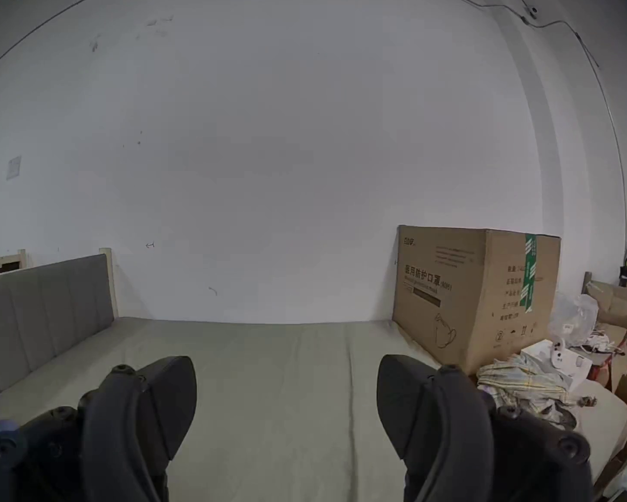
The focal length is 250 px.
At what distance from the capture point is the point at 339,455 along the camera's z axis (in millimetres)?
402

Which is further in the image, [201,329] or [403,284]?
[403,284]

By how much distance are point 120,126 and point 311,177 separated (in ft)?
3.552

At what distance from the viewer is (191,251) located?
1.069 metres

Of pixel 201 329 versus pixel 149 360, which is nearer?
pixel 149 360

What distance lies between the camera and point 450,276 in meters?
0.799

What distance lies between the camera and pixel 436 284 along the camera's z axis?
0.884 metres

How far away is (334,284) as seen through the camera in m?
1.190

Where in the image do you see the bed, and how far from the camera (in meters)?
(276, 394), 0.612 meters

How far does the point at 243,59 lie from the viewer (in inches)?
39.34

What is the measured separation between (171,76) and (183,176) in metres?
0.608

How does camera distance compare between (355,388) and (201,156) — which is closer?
(355,388)

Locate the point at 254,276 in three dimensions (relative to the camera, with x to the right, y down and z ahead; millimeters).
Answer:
(-278, 121, 1127)

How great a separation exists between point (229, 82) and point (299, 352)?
1.294m

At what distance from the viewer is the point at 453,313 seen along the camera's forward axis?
29.97 inches

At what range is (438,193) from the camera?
119.8 cm

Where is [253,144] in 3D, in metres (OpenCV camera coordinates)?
(-0.272, -0.502, 1.064)

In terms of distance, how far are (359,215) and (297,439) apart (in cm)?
97.2

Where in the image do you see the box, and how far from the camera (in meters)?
(472, 296), 0.675 meters
